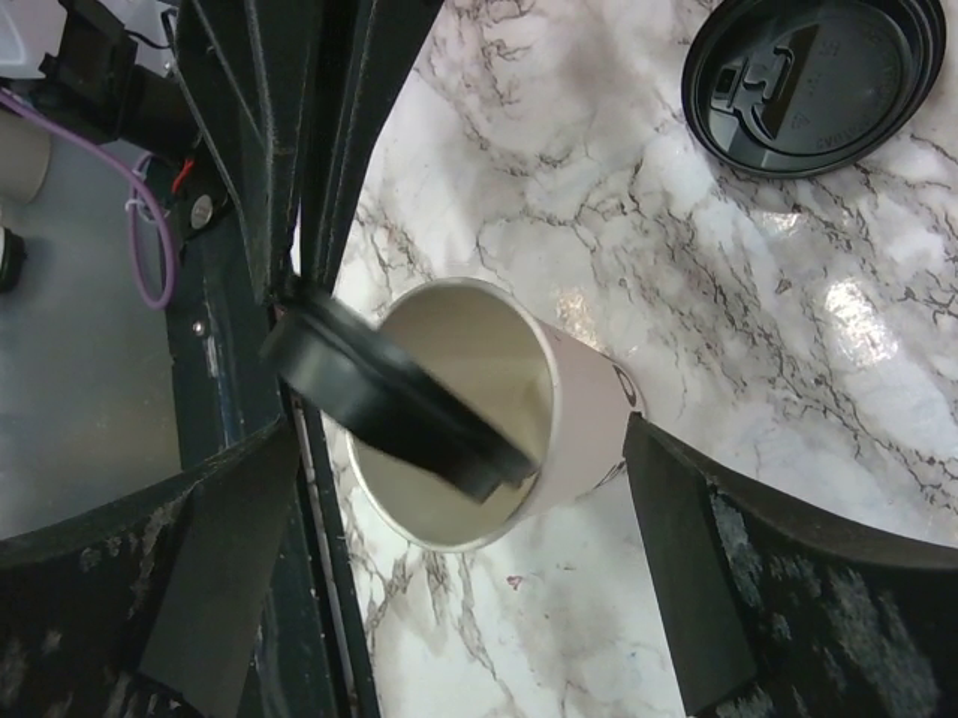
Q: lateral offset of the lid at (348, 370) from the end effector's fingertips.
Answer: left: 2.4 centimeters
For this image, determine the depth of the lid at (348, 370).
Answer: 13.0 centimeters
